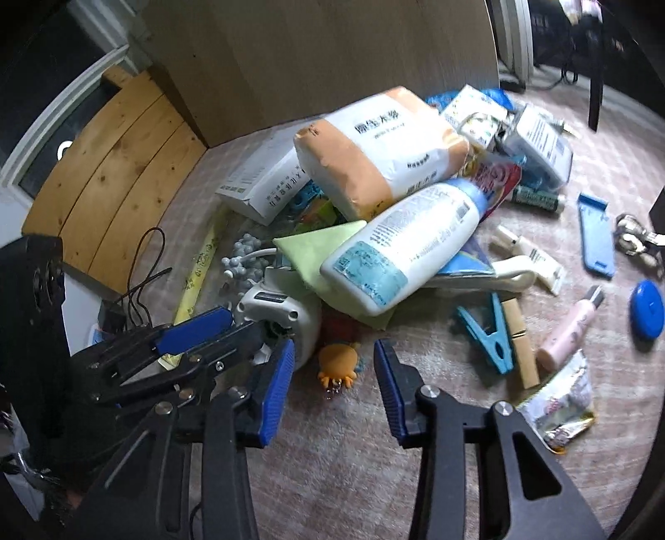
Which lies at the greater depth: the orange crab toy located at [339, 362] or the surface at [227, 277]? The surface at [227, 277]
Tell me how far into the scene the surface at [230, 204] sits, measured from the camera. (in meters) 0.264 m
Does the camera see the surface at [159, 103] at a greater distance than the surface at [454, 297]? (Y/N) Y
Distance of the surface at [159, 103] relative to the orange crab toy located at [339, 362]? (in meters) 0.598 m
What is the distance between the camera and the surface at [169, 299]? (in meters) 0.283 m
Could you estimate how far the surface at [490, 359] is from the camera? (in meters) 0.128 m
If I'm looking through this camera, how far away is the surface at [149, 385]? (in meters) 0.084 m
